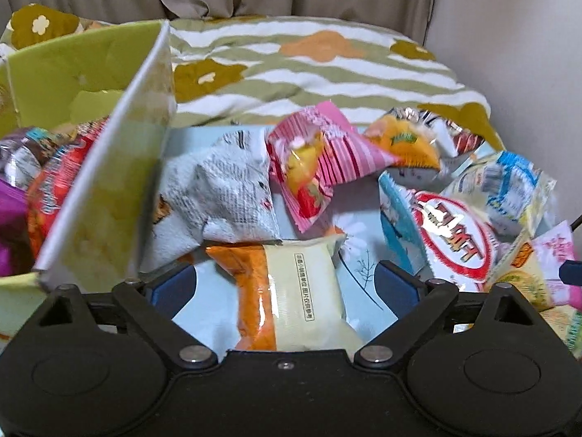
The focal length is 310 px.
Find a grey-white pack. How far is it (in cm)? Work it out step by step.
Location: (218, 190)
Endpoints: (192, 149), (215, 241)
Apparent span = sqrt((215 - 192)**2 + (241 - 149)**2) = 95 px
Physical span ~ 6.8 cm
Depth = focal length * physical span / apparent span = 310 * 6.8 / 95 = 22.2 cm
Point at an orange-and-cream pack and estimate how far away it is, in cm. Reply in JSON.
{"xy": [296, 301], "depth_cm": 16.5}
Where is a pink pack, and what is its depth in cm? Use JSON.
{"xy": [320, 161], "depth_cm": 24.3}
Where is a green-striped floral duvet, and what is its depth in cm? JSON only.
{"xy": [333, 66], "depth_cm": 82.9}
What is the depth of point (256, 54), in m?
0.863
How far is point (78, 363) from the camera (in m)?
0.047
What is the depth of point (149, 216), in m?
0.224
